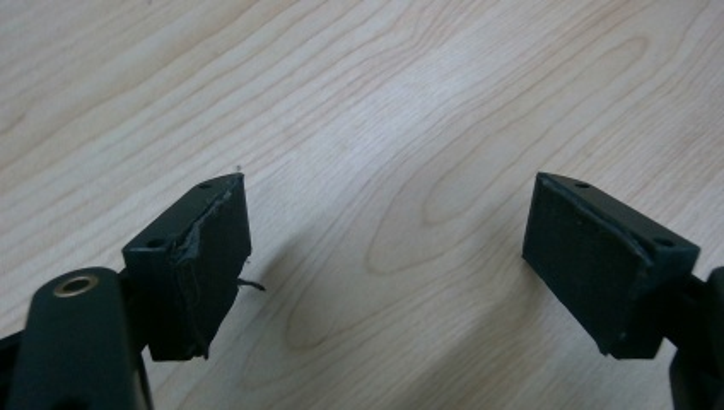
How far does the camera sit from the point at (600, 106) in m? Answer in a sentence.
The distance from the camera to the point at (600, 106) comes out to 0.119 m.

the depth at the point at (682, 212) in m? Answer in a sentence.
The point at (682, 212) sits 0.104 m from the camera.

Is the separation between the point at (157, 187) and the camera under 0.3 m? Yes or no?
yes

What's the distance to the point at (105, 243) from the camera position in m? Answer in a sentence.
The range from the camera to the point at (105, 243) is 0.112 m.

